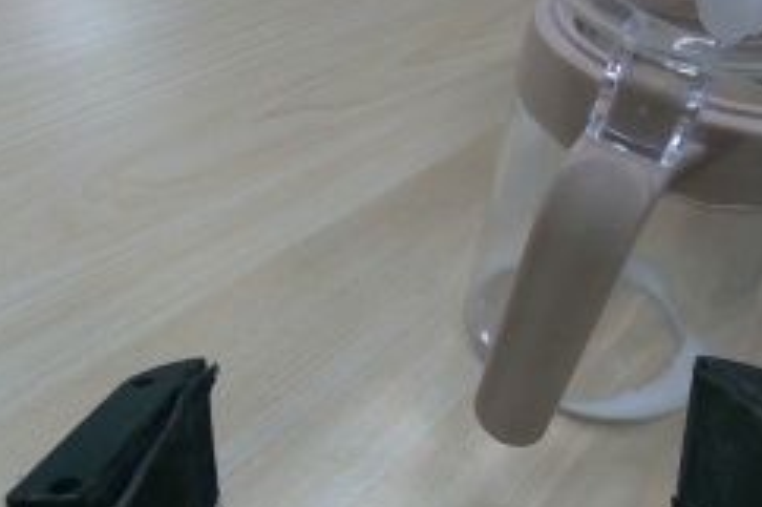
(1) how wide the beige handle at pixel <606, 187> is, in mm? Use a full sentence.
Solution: Edge to edge, the beige handle at pixel <606, 187> spans 17 mm.
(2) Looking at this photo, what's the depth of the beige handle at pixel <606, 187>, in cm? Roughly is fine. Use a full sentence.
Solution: The beige handle at pixel <606, 187> lies at roughly 12 cm from the camera.
